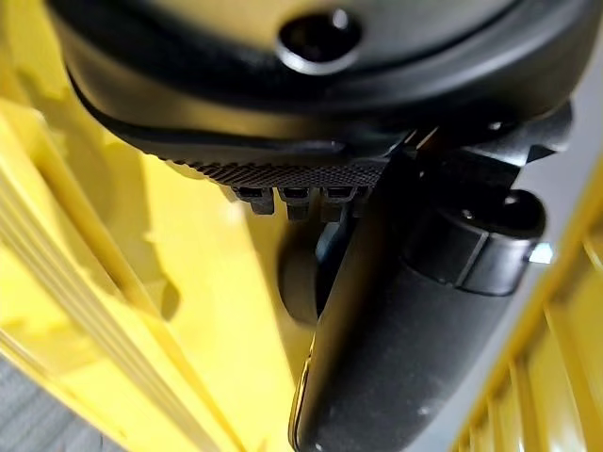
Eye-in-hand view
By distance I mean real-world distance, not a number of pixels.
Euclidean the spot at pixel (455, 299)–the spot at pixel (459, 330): 0.7 cm
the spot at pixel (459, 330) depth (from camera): 5.9 cm
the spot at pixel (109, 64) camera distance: 4.7 cm
